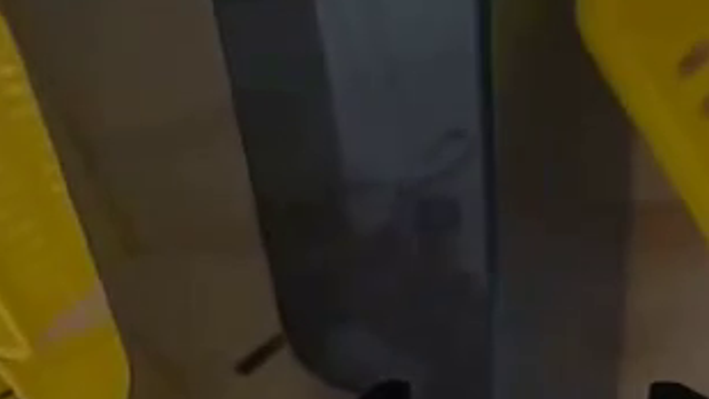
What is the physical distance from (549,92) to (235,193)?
0.393ft

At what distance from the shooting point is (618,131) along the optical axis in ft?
0.536

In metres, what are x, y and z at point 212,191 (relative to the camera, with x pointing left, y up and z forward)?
(0.046, 0.002, 0.260)

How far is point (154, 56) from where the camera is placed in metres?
0.246

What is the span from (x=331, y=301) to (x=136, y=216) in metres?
0.089

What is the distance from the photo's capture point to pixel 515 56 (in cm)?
17.1

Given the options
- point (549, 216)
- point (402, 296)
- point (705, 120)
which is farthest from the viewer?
point (402, 296)

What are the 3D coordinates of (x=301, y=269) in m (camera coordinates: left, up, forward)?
(0.016, -0.023, 0.249)

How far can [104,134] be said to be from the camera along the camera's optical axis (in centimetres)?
28.0

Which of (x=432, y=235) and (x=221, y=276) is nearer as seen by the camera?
(x=432, y=235)

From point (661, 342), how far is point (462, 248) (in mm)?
59

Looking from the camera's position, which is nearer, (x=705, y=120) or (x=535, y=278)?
(x=705, y=120)

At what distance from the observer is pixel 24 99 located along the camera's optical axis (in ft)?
0.938

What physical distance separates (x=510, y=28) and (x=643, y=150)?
0.041 metres

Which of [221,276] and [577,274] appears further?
[221,276]

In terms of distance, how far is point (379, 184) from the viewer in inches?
8.40

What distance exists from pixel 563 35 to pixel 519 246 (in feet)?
0.183

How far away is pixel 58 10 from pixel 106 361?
14.1 cm

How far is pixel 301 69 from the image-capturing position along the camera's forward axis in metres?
0.212

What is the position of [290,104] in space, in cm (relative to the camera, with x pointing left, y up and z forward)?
(1.7, 2.6, 22.0)

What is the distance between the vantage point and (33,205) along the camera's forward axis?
0.284 m

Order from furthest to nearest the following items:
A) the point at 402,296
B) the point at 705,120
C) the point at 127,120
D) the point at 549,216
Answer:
the point at 127,120
the point at 402,296
the point at 549,216
the point at 705,120

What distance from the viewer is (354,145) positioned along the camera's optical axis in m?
0.213
